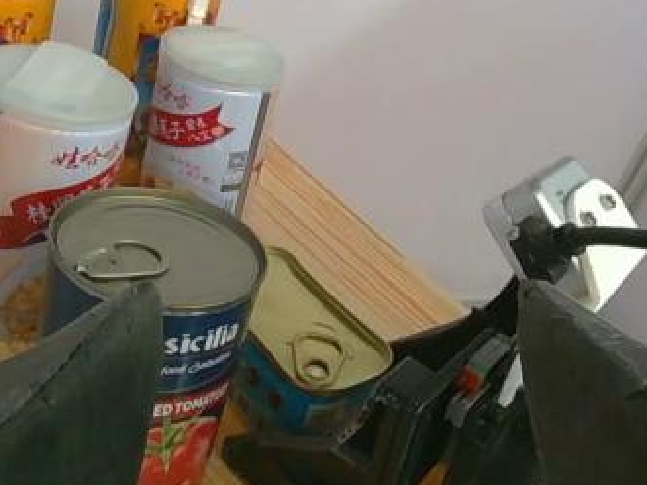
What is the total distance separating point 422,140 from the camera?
857 millimetres

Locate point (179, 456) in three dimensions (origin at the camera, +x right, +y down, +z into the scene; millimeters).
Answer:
(-51, 76, 276)

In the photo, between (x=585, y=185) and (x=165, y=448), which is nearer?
(x=585, y=185)

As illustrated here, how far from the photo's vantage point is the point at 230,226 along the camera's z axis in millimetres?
289

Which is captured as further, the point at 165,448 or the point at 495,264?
the point at 495,264

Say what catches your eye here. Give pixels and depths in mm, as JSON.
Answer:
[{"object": "tomato can", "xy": [195, 376], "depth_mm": 256}]

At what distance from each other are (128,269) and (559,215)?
5.44 inches

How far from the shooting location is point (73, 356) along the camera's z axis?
0.352 ft

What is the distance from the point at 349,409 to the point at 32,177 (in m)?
0.16

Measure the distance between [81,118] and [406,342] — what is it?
0.17 meters

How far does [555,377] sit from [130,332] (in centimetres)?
7.1

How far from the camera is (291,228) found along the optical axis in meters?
0.49

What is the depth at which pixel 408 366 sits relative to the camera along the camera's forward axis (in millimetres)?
244

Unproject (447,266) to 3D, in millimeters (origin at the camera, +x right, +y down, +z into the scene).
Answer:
(165, 31, 1009)

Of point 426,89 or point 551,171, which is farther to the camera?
point 426,89

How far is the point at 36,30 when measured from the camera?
1.180 feet

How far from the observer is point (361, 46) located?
2.463ft

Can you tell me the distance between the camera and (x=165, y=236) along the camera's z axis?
27.2 cm
